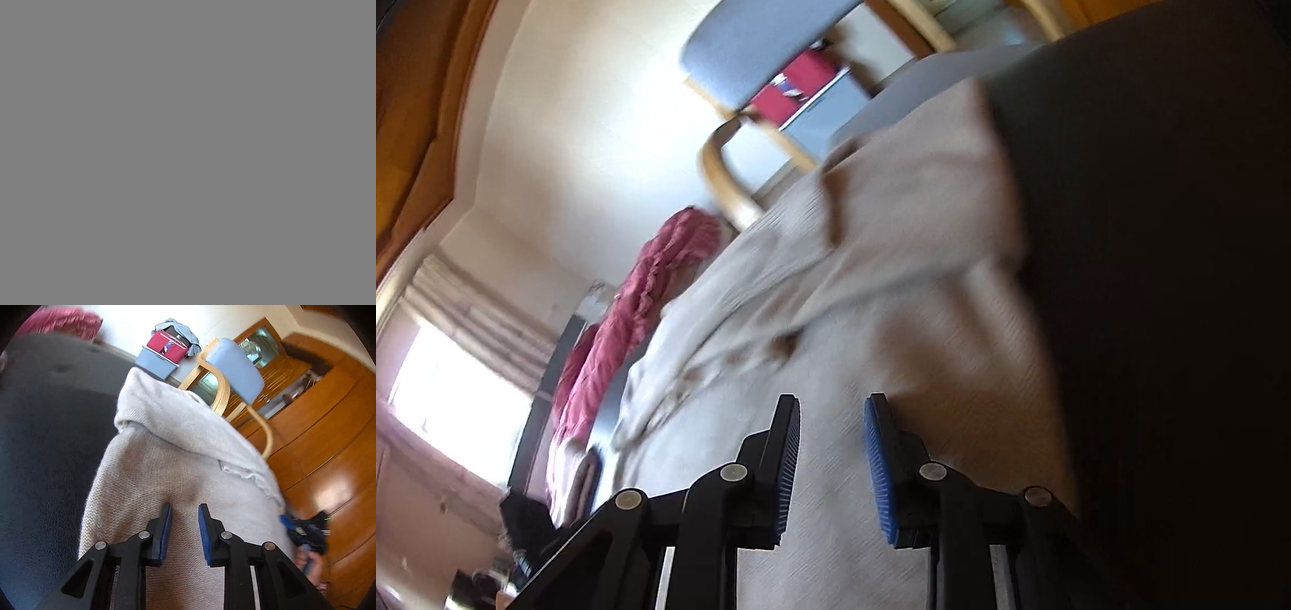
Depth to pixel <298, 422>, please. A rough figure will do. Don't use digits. one hundred seven centimetres
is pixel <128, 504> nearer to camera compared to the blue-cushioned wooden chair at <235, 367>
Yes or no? yes
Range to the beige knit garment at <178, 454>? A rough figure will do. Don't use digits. eighteen centimetres
